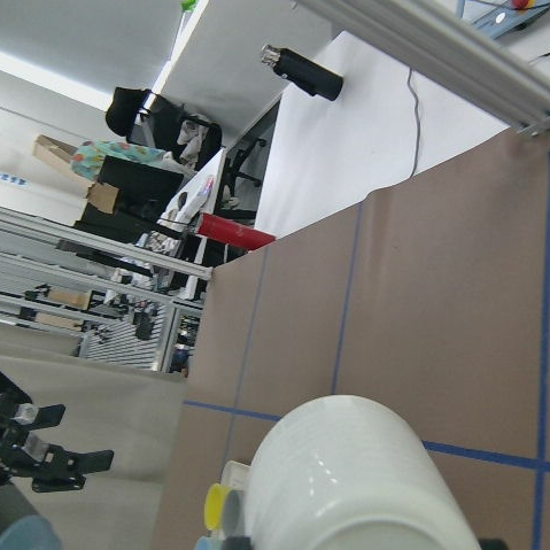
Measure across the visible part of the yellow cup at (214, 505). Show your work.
Physical span ≈ 7.6 cm
Edge pixels: (208, 528), (220, 485)
Apparent span = √((220 − 208)² + (528 − 485)²) = 45 px
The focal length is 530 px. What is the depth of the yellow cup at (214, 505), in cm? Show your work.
Depth = focal length × physical span / apparent span = 530 × 7.6 / 45 = 89.5 cm
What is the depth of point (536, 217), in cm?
60.7
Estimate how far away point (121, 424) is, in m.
1.965
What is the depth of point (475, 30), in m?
0.521
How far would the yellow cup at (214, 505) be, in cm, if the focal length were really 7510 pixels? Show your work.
Depth = focal length × physical span / apparent span = 7510 × 7.6 / 45 = 1268.4 cm
